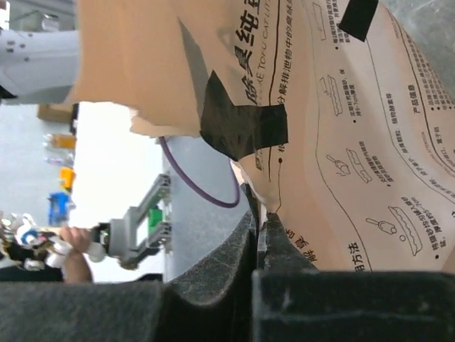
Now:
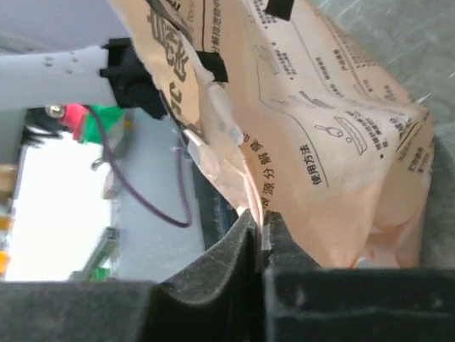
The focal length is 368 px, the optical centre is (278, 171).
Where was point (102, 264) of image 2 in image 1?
[157, 204]
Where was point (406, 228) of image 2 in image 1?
out of view
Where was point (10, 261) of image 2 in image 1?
[75, 178]
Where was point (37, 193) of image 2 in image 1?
[94, 115]
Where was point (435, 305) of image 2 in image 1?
on the gripper
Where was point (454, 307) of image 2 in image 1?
on the gripper
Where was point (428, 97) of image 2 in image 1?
out of view
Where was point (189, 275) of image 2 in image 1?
on the gripper
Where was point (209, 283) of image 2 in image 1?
on the gripper
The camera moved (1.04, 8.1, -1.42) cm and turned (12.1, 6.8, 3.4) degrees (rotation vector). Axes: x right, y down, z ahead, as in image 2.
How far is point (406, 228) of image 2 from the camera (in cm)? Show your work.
Match in image 1: out of view, so can't triangulate
Estimated depth ≈ 23.0 cm
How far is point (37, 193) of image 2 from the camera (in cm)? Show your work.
Match in image 1: (94, 115)
Lens distortion: small
With the camera's turn undone = (94, 115) rotated by (-12.1, -6.8, -3.4) degrees = (36, 205)
Parallax in y = 205 - 193 = 12 px
Pixels from centre = 205 - 171 = 34 px
Depth = (focal length · move down - pixels from centre · move ahead) / parallax = (368 · 8.1 - 34 · (-1.42)) / 12 = (2980.8 - (-48.28)) / 12 = 3029.08 / 12 = 252.4 cm
